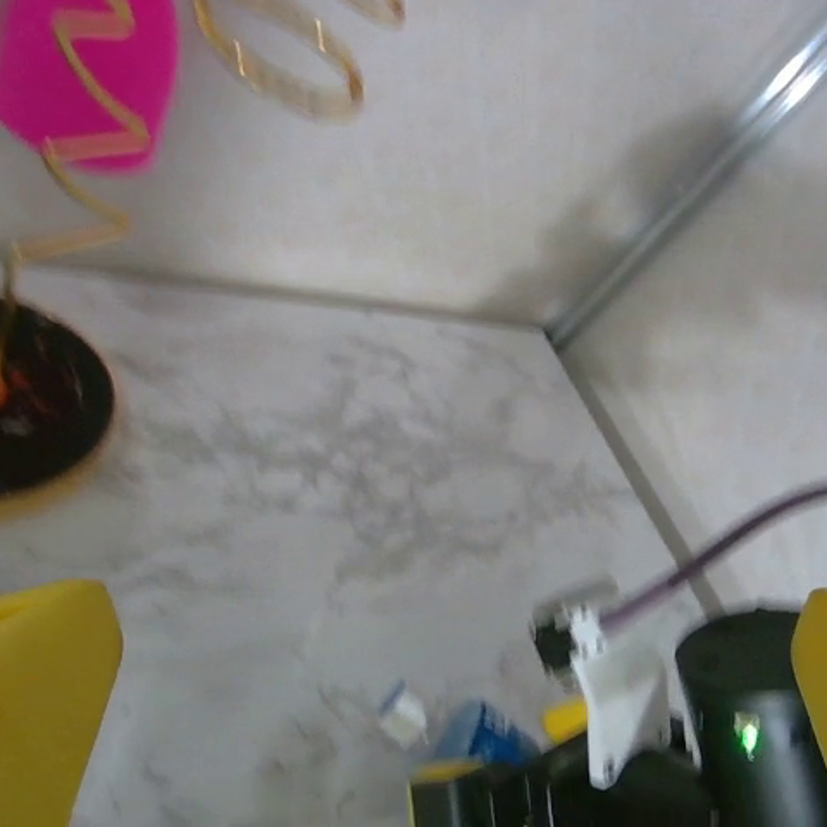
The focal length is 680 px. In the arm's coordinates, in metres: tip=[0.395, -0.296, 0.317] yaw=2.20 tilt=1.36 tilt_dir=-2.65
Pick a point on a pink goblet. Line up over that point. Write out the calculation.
Pink goblet: at (38, 90)
Spot straight below the gripper: below the image
Gap right in the image ≈ -0.162 m
Gap up in the image ≈ 0.290 m
Image right, in the arm's axes = (cos(yaw), sin(yaw)) = (cos(2.20), sin(2.20)) = (-0.589, 0.808)
Image up, in the arm's axes = (-sin(yaw), cos(yaw)) = (-0.808, -0.589)
Move = gap right · image right + gap up · image up = -0.162 · (-0.589, 0.808) + 0.290 · (-0.808, -0.589) = (-0.139, -0.302) m
Goal = tip + move = (0.395, -0.296) + (-0.139, -0.302) = (0.256, -0.598) m
Distance to move = √((-0.139)² + (-0.302)²) = 0.332 m
Already lined up (within 0.02 m)? 0.332 ≥ 0.02, so no
